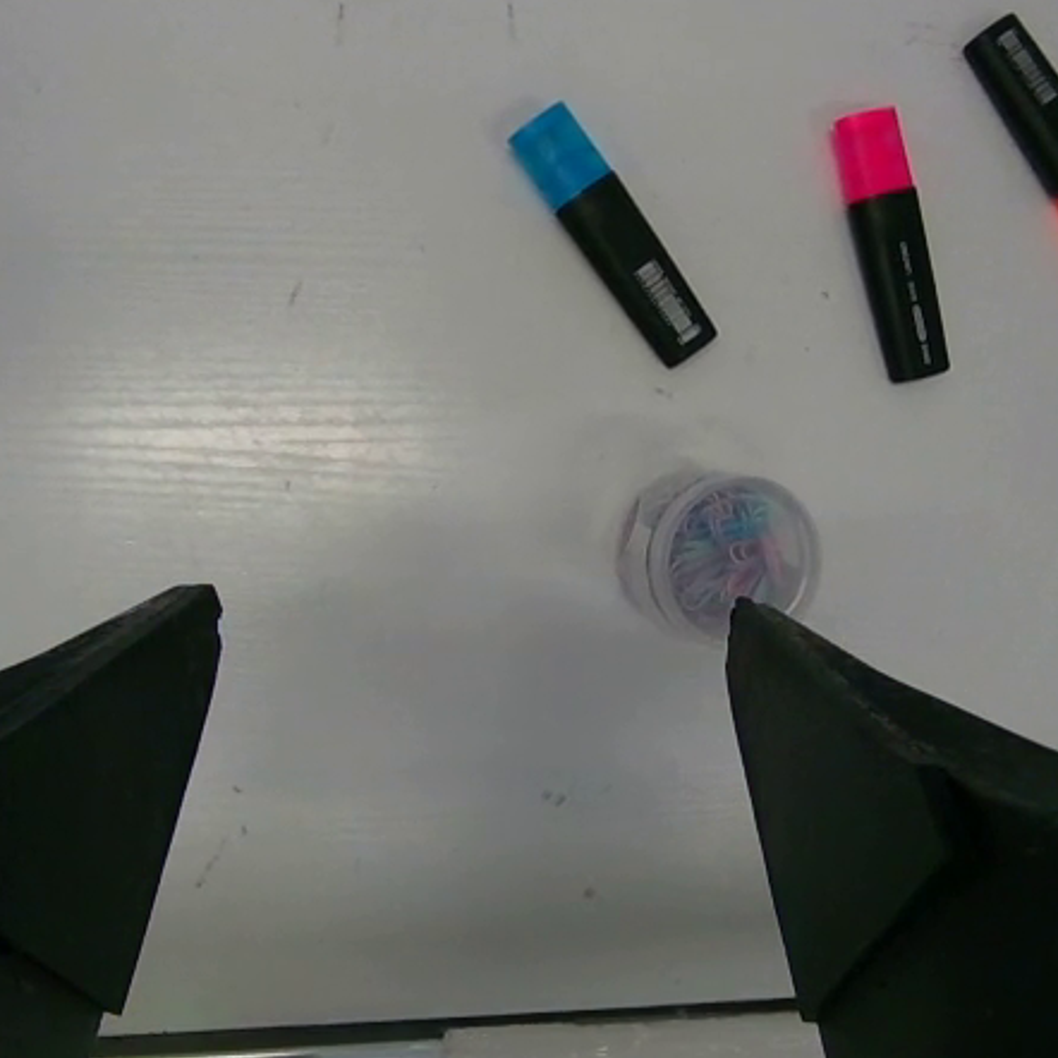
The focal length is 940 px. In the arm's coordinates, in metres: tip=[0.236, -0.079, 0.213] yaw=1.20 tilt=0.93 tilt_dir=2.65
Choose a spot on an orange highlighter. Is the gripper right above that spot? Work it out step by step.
Orange highlighter: at (1056, 135)
Spot straight below the gripper: (408, 571)
Gap right in the image: about 0.253 m
Gap up in the image: about 0.174 m
Image right, in the arm's axes = (cos(yaw), sin(yaw)) = (cos(1.20), sin(1.20)) = (0.362, 0.932)
Image up, in the arm's axes = (-sin(yaw), cos(yaw)) = (-0.932, 0.362)
Move = gap right * image right + gap up * image up = 0.253 * (0.362, 0.932) + 0.174 * (-0.932, 0.362) = (-0.071, 0.299) m
New position = tip + move = (0.236, -0.079) + (-0.071, 0.299) = (0.165, 0.220) m
Distance to move = sqrt((-0.071)^2 + 0.299^2) = 0.307 m
Lined up (within 0.02 m)? 0.307 >= 0.02, so no
